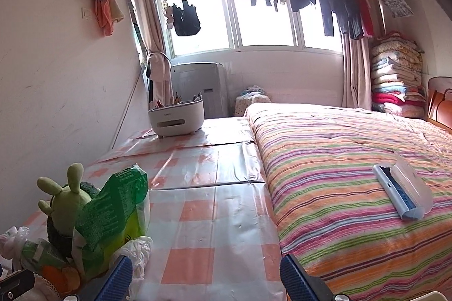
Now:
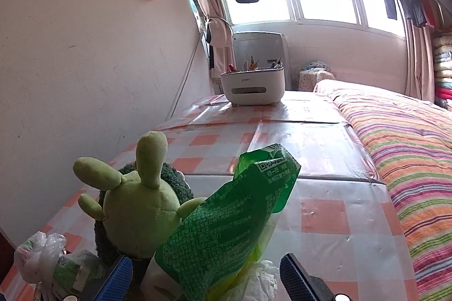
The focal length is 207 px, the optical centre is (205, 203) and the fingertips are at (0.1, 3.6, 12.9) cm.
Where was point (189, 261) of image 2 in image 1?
[85, 219]
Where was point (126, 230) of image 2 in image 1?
[63, 217]
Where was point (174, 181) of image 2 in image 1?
[91, 192]
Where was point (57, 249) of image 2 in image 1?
[25, 235]
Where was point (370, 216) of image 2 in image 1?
[238, 206]
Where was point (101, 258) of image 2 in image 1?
[50, 241]
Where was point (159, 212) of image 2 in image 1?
[79, 206]
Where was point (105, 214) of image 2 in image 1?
[52, 210]
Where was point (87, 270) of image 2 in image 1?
[42, 247]
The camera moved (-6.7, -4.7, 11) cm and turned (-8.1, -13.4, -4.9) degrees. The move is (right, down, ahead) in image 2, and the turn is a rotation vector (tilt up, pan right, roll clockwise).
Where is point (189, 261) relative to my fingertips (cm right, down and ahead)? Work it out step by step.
Same point in image 1: (85, 219)
Lens distortion: large, but it has little effect on this depth
With the camera's turn undone = (85, 219) rotated by (8.1, 13.4, 4.9) degrees = (143, 182)
Disparity in y = 182 - 261 = -79 px
Pixels from centre = 182 - 203 = -21 px
Depth = (focal length × move down - pixels from centre × move ahead) / disparity = (207 × (-4.7) - (-21) × 11) / (-79) = (-972.9 - (-231)) / (-79) = -741.9 / (-79) = 9.4 cm
Right of the camera = (x - centre x) × depth / focal length = (189 - 205) × 9.4 / 207 = -0.7 cm
Down from the camera = (y - centre y) × depth / focal length = (261 - 203) × 9.4 / 207 = 2.6 cm
Offset = (right, down, depth) - fingertips = (-0.7, 2.6, 9.4) - (0.1, 3.6, 12.9) = (-0.8, -1.0, -3.5) cm
If I closed now, would that point be between the fingertips? no
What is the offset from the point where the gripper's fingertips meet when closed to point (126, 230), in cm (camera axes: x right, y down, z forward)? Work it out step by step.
Same point in image 1: (63, 217)
Lens distortion: large, but it has little effect on this depth
With the camera's turn undone = (63, 217) rotated by (8.1, 13.4, 4.9) degrees = (126, 179)
Disparity in y = 179 - 230 = -51 px
Pixels from centre = 179 - 203 = -24 px
Depth = (focal length × move down - pixels from centre × move ahead) / disparity = (207 × (-4.7) - (-24) × 11) / (-51) = (-972.9 - (-264)) / (-51) = -708.9 / (-51) = 13.9 cm
Right of the camera ≈ -5.6 cm
Down from the camera ≈ 1.9 cm
Offset = (right, down, depth) - fingertips = (-5.6, 1.9, 13.9) - (0.1, 3.6, 12.9) = (-5.7, -1.7, 1.0) cm
If I closed now, would that point be between the fingertips? no
